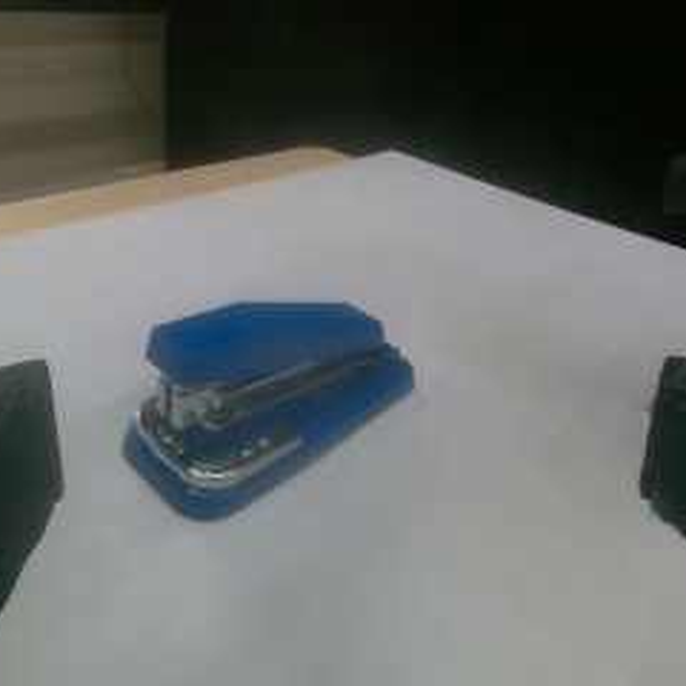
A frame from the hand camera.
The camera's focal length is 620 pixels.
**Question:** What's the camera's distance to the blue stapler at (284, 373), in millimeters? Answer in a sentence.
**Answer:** From the viewpoint of this photo, the blue stapler at (284, 373) is 248mm away.

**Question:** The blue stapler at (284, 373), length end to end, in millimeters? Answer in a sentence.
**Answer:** The span of the blue stapler at (284, 373) along its longest direction is 116mm.

